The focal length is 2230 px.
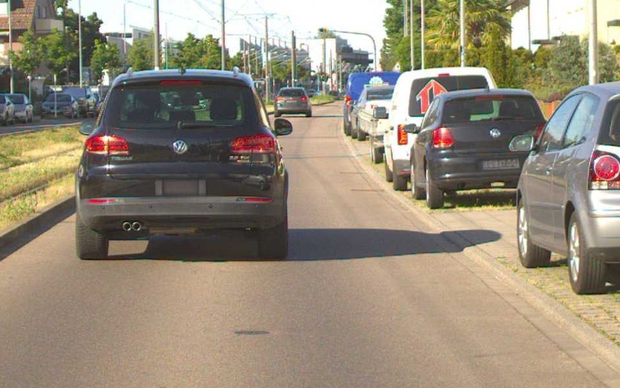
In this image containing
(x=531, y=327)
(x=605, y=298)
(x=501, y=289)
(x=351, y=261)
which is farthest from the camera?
(x=351, y=261)

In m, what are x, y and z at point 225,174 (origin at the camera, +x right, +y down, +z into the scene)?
(-0.70, -0.16, 18.44)

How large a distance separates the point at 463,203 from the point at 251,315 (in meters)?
13.6

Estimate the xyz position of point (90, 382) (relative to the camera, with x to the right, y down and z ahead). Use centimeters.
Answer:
(-112, 96, 1143)

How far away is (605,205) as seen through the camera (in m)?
15.0

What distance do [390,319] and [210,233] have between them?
15.4 ft

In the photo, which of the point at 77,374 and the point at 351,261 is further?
the point at 351,261

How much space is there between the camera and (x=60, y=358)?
486 inches

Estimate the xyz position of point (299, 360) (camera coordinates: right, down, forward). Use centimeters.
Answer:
(-6, 90, 1222)

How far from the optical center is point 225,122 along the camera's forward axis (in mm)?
18318

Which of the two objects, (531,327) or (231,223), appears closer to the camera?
(531,327)

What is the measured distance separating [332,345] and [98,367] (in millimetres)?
1620

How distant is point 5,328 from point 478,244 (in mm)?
7649

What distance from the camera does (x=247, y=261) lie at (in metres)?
19.0

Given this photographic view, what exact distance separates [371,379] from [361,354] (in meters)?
0.91

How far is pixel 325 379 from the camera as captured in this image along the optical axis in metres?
11.5

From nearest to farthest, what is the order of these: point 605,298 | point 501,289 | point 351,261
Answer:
point 605,298 → point 501,289 → point 351,261

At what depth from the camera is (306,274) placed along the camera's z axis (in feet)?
58.1

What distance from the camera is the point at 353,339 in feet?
44.0

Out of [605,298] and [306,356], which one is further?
[605,298]

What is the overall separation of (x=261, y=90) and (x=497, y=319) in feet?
15.9

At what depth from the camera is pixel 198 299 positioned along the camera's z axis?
15700 millimetres

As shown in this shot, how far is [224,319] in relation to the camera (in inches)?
567
